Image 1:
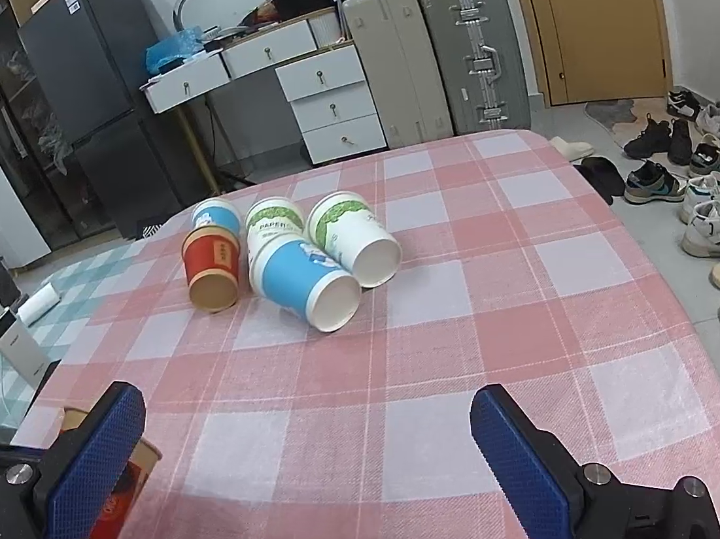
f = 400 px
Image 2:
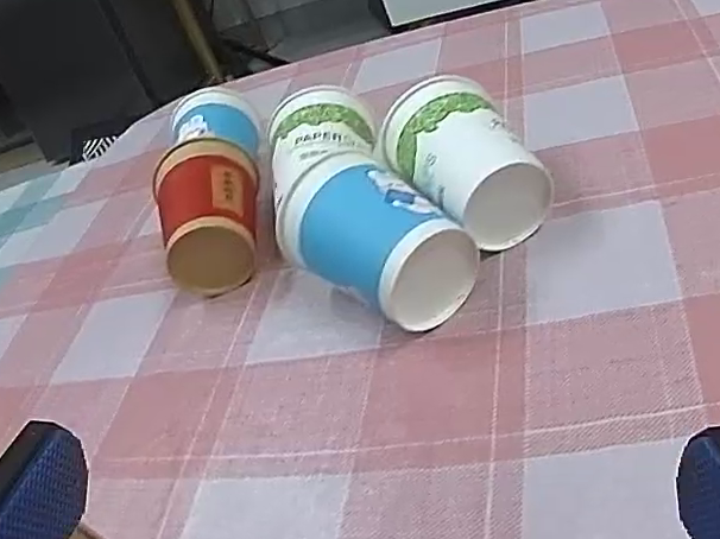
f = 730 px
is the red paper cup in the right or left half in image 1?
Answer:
Left
